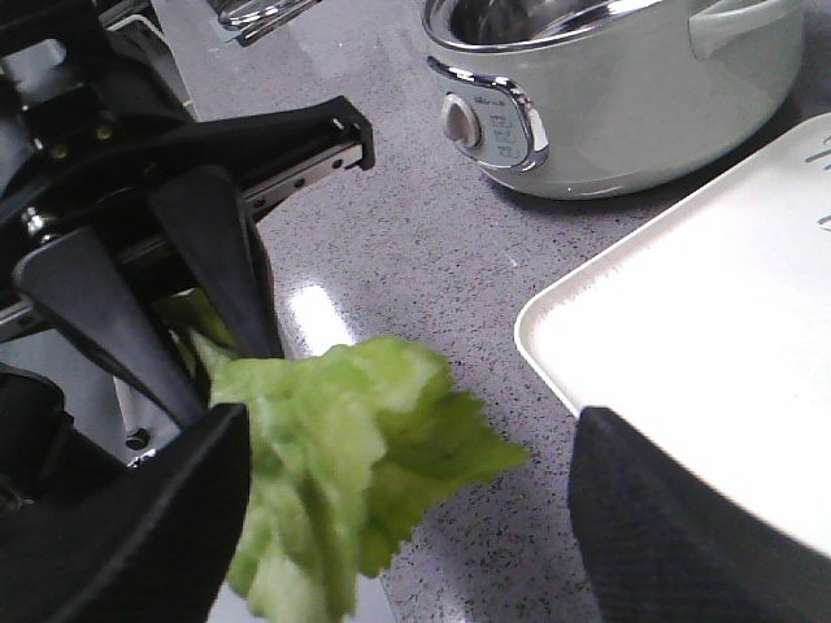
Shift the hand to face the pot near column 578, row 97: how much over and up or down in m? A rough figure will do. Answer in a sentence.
Translate 0.10 meters right and 0.04 meters up.
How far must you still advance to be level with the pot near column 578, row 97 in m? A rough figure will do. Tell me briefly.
0.29 meters or so.
